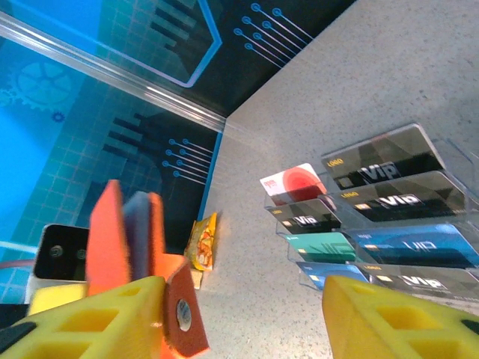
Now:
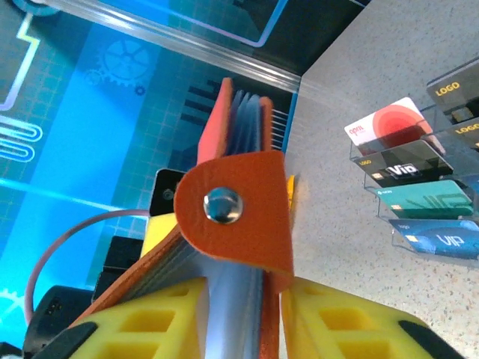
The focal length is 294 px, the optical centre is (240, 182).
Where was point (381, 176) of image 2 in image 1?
[289, 224]
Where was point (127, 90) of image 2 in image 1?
[43, 115]
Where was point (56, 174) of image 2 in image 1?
out of view
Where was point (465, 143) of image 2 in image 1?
[348, 204]
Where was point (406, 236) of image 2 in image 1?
[310, 276]
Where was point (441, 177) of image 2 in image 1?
[332, 229]
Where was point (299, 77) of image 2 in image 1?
[224, 118]
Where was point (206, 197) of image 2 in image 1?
moved
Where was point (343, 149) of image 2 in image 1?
[260, 192]
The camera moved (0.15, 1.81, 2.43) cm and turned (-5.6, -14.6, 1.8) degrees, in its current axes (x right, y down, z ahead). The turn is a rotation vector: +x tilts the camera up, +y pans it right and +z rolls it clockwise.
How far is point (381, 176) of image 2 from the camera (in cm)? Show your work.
Same point in image 1: (289, 224)
Lens distortion: small
Corrected for the turn = (289, 224) rotated by (5.6, 14.6, -1.8) degrees = (371, 194)
Parallax in y = 194 - 176 = 18 px
Pixels from centre = 194 - 182 = 12 px
Depth = (focal length * move down - pixels from centre * move ahead) / parallax = (294 * 1.81 - 12 * 2.43) / 18 = (532.14 - 29.16) / 18 = 502.98 / 18 = 27.9 cm
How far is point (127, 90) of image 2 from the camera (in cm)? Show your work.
Same point in image 1: (43, 115)
Lens distortion: small
Corrected for the turn = (43, 115) rotated by (5.6, 14.6, -1.8) degrees = (132, 99)
Parallax in y = 99 - 90 = 9 px, too small to triangulate
Depth ≈ 80.4 cm
